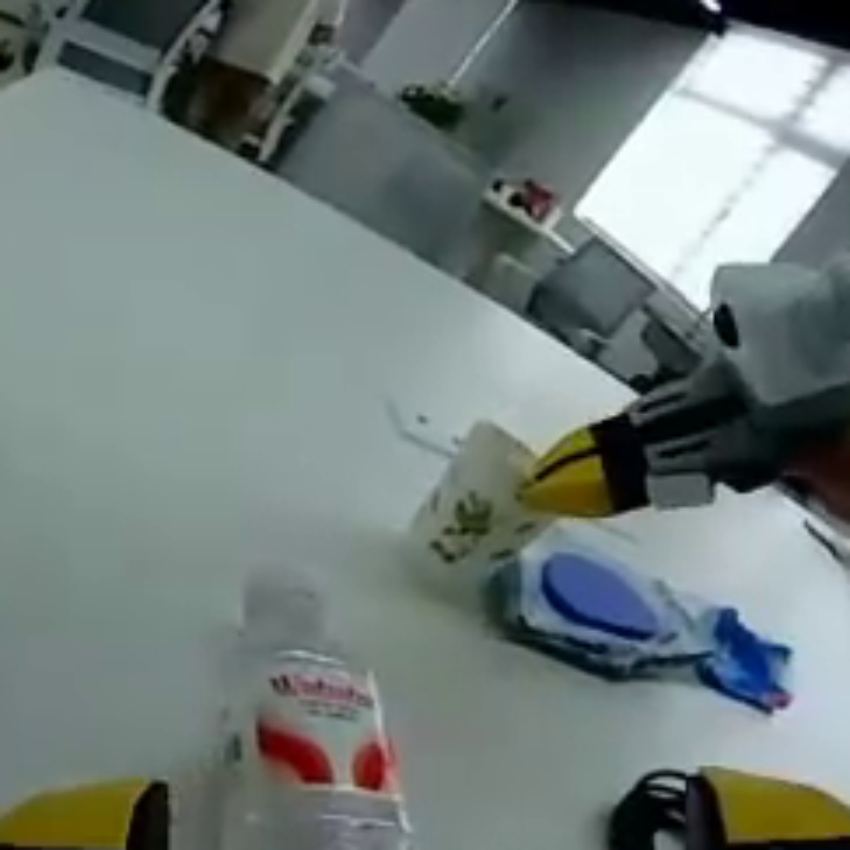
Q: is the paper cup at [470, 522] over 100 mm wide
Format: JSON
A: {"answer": false}
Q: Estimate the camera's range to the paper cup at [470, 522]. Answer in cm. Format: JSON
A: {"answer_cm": 39.8}
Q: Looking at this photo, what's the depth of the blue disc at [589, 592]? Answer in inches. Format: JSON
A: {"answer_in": 19.6}
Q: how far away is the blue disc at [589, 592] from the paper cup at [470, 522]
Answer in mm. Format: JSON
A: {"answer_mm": 145}
